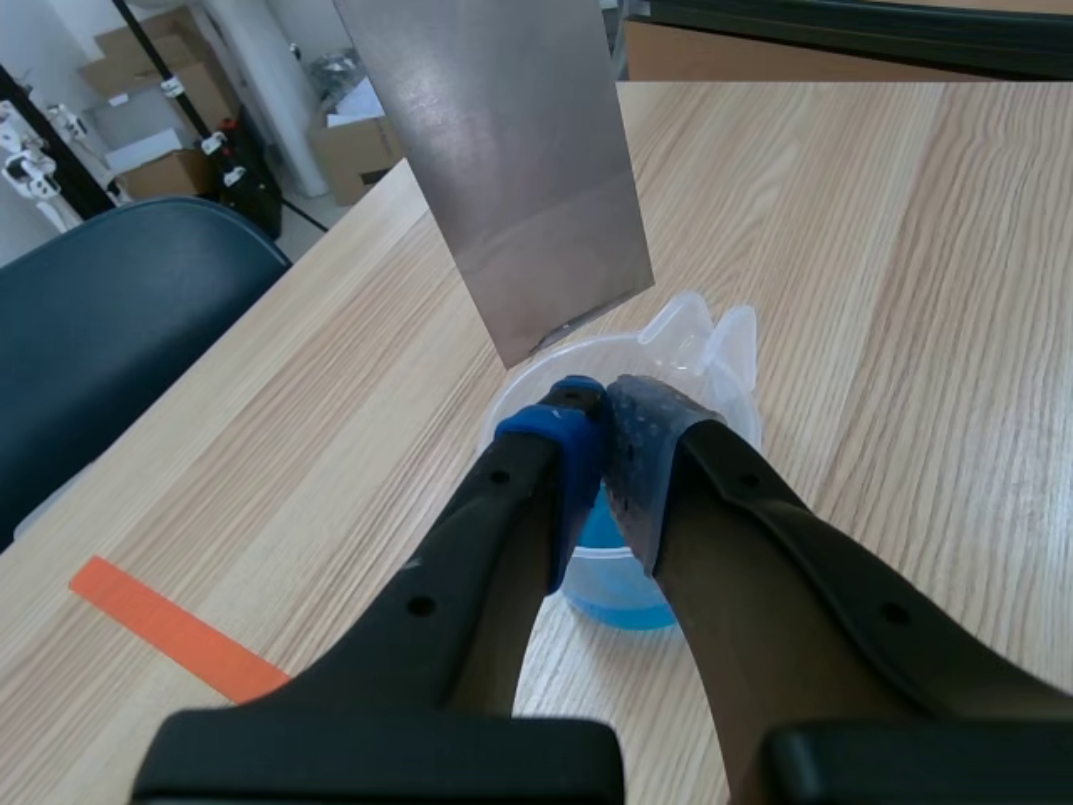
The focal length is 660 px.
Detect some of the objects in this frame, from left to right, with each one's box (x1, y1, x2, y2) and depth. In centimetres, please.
dark blue chair: [0, 198, 290, 550], 46.3 cm
black metal stand: [0, 65, 116, 220], 150.3 cm
orange tape strip: [69, 557, 290, 703], 29.7 cm
cardboard box: [79, 8, 240, 127], 203.2 cm
cardboard box: [121, 149, 218, 200], 193.0 cm
cardboard box: [308, 114, 404, 205], 202.8 cm
metal plate: [337, 0, 654, 366], 12.0 cm
clear plastic cup: [479, 292, 761, 629], 23.6 cm
cardboard box: [625, 20, 979, 82], 76.4 cm

